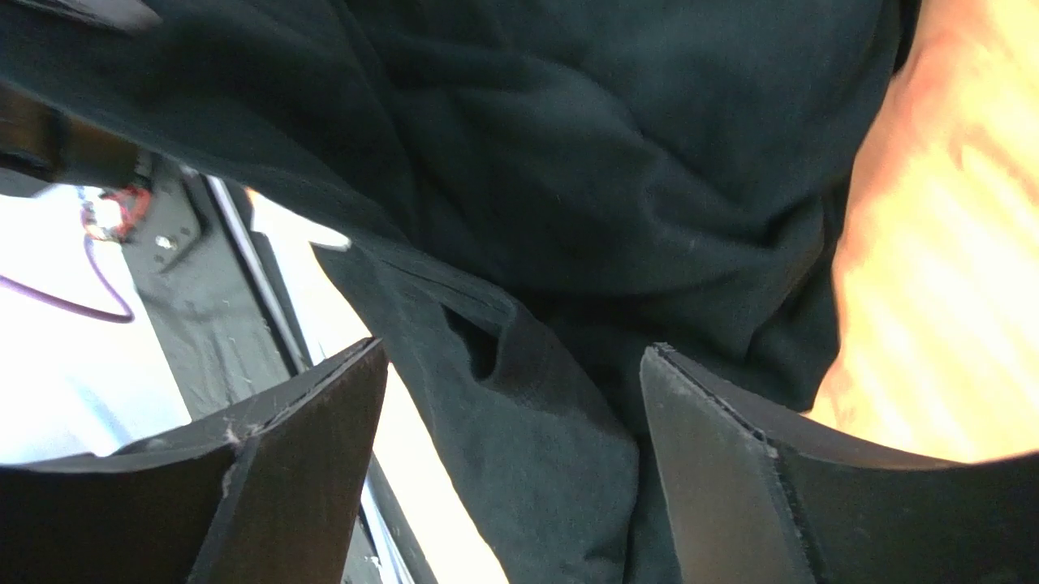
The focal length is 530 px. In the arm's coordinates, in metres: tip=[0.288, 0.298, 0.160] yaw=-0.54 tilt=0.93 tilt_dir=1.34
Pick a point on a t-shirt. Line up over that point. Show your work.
T-shirt: at (585, 146)
Spot straight below the gripper: (599, 322)
Offset right in the image ≈ 0.002 m
Offset up in the image ≈ 0.077 m
Image right, in the arm's axes = (cos(yaw), sin(yaw)) = (cos(-0.54), sin(-0.54)) = (0.858, -0.514)
Image up, in the arm's axes = (-sin(yaw), cos(yaw)) = (0.514, 0.858)
Move = offset right × image right + offset up × image up = 0.002 × (0.858, -0.514) + 0.077 × (0.514, 0.858) = (0.041, 0.065) m
Target = tip + move = (0.288, 0.298) + (0.041, 0.065) = (0.329, 0.363) m
Length of the move = √(0.041² + 0.065²) = 0.077 m
Lined up already (within 0.02 m)? 0.077 ≥ 0.02, so no
